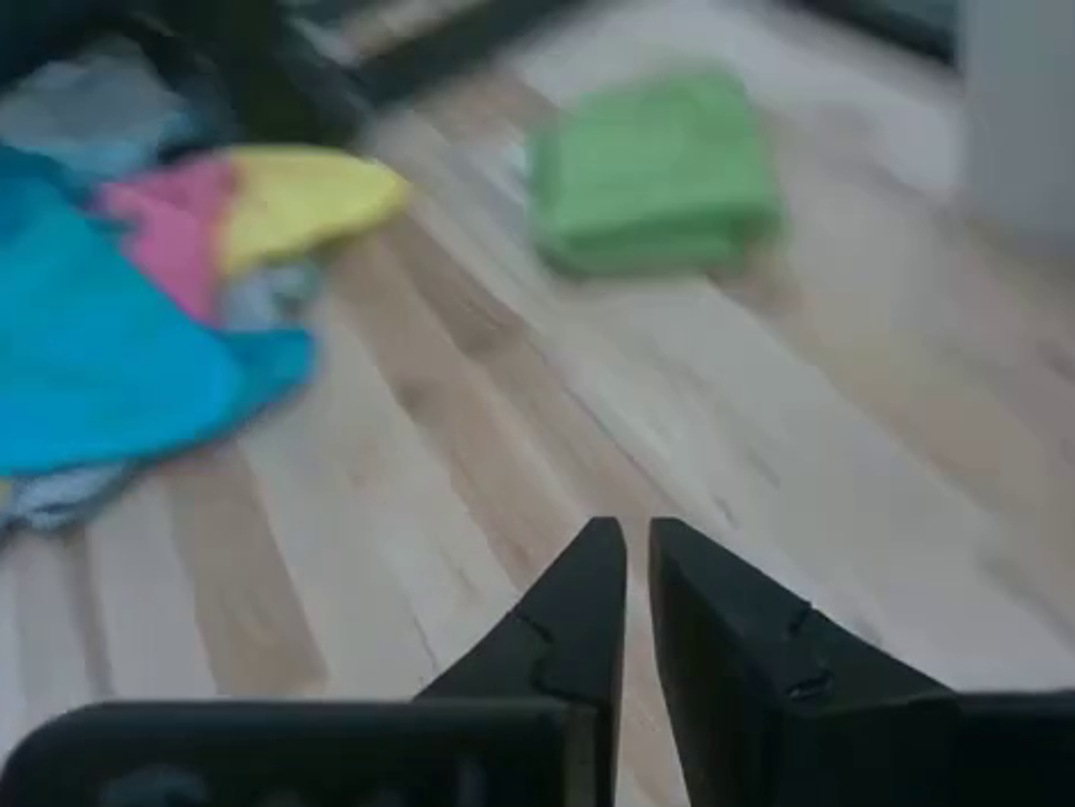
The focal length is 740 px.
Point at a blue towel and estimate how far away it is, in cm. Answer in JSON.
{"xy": [24, 364], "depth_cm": 41.4}
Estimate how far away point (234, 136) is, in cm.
57.5
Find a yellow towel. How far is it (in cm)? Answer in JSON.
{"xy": [314, 195], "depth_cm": 50.3}
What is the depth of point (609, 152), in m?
0.457
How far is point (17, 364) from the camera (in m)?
0.414
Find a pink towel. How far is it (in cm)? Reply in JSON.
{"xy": [172, 202], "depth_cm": 46.2}
